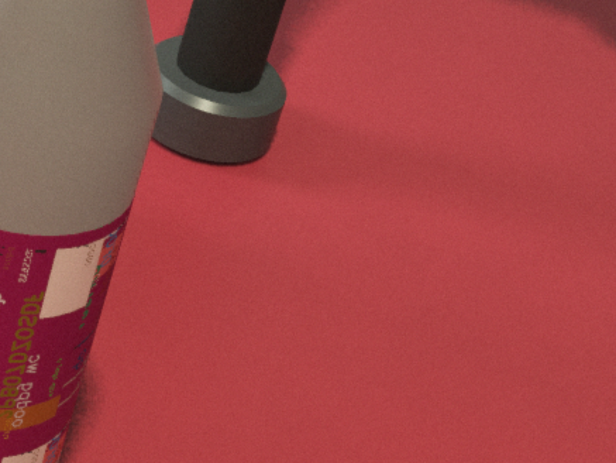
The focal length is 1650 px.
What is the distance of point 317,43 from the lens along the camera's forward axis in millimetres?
969

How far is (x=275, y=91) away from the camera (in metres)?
0.83

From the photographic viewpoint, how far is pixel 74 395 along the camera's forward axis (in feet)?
1.81

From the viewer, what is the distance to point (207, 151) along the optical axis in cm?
82.0

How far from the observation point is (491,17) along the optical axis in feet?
3.50

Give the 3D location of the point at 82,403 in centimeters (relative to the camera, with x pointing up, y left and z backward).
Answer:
(-6.9, 9.0, -65.7)

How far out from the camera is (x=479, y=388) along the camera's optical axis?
743mm

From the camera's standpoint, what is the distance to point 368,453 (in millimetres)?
684

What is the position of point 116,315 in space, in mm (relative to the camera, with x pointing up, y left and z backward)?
(-36, 83, -708)

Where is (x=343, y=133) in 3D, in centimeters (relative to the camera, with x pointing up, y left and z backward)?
(5.3, -1.9, -89.2)

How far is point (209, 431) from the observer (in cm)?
66.6

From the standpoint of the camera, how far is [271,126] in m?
0.83
